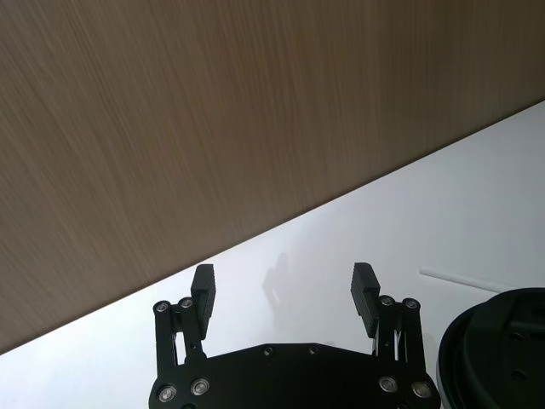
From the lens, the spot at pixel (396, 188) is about 44.8 cm away.
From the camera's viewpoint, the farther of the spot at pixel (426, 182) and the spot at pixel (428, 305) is the spot at pixel (426, 182).
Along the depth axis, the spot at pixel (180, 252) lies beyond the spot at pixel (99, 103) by 9.5 cm.
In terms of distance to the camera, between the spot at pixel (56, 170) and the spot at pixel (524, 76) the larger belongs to the spot at pixel (524, 76).
